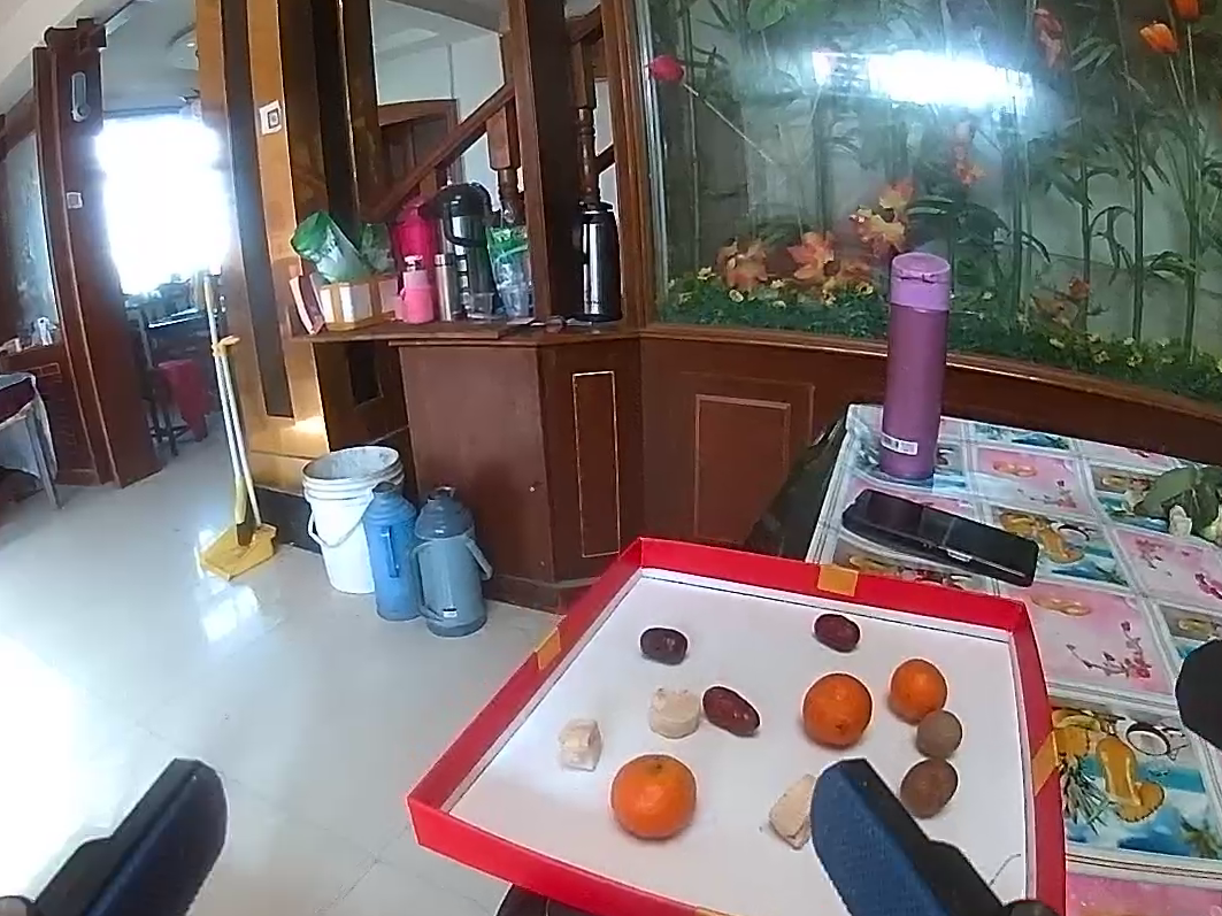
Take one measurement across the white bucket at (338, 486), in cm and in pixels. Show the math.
True size ≈ 43.1 cm
Edges: (352, 447), (352, 592)
Size in the image = 592 - 447 = 145 px
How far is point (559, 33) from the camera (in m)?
1.44
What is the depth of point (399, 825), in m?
1.26
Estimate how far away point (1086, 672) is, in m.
0.34
